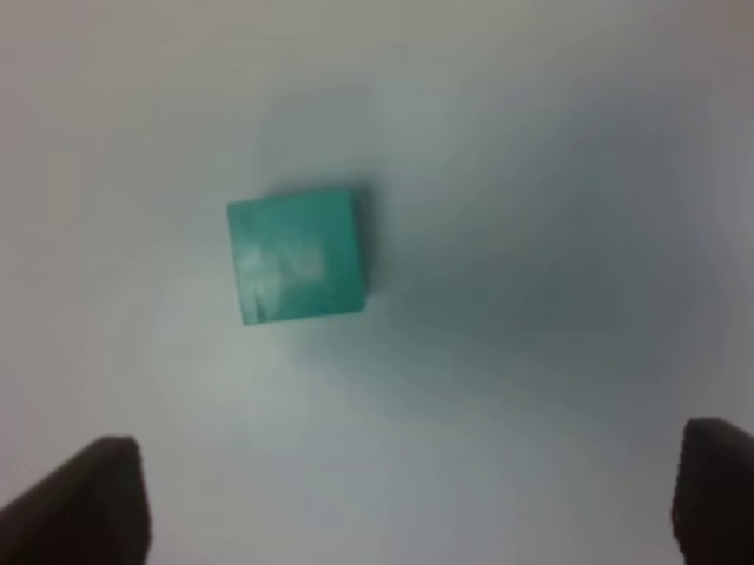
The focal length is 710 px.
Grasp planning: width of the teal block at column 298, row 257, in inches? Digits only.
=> 1.6
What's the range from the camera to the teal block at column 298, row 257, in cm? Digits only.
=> 22.7
